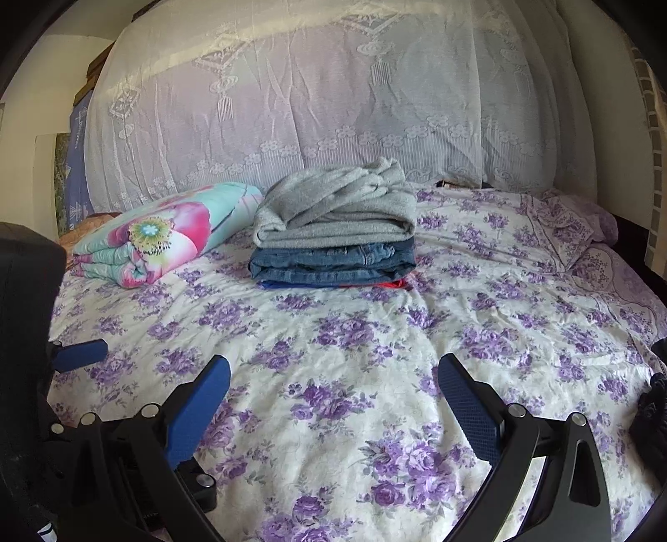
What's the z-distance of the point at (373, 403) from the camera, in centimetres?
18.2
Tell me which of the point at (198, 405) and the point at (377, 245) sits nearer to the lens.
point at (198, 405)
Depth reading at the point at (276, 450), in centimetres?
14.4
Let me know the depth of the point at (211, 127). In centimetres, please.
59.5
How much extra depth does the point at (183, 131) have over the point at (409, 235), in centimetres?
28.1
I want to know how far the point at (276, 450) is from the point at (183, 131). In centimetres, please.
87.0
